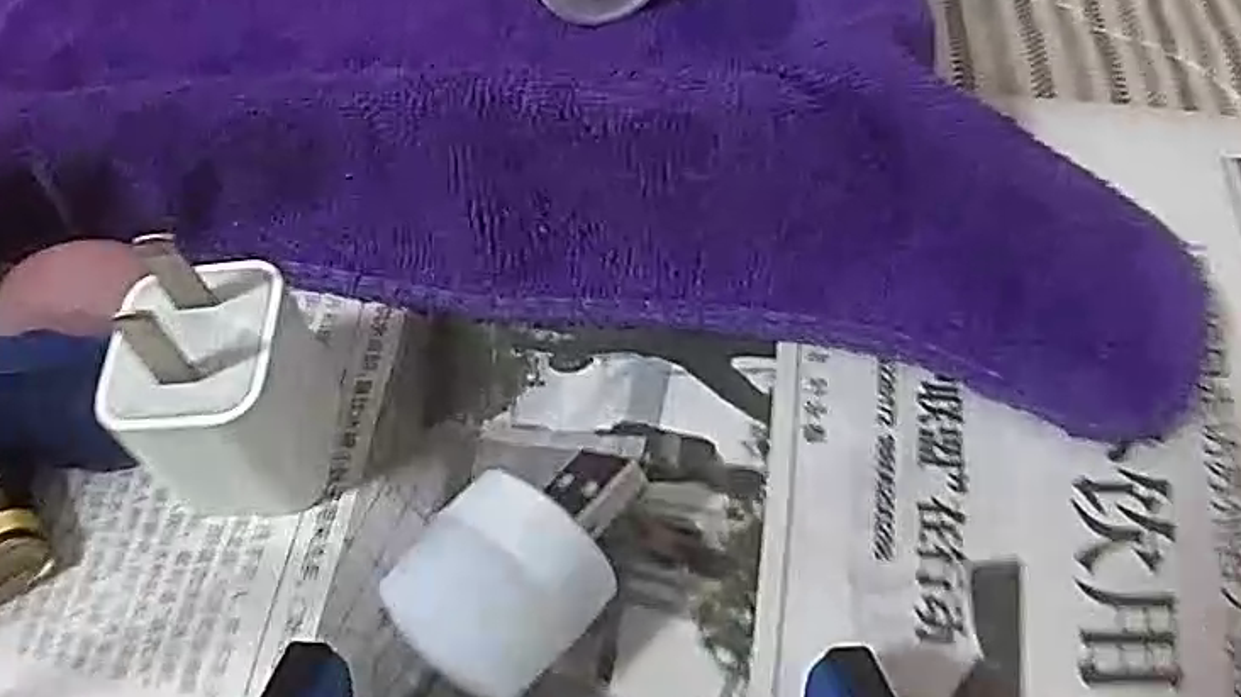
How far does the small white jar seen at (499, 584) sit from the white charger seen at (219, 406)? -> 0.04 m.
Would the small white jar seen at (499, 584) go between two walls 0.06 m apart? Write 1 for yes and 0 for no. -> 1
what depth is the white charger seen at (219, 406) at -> 0.13 m.
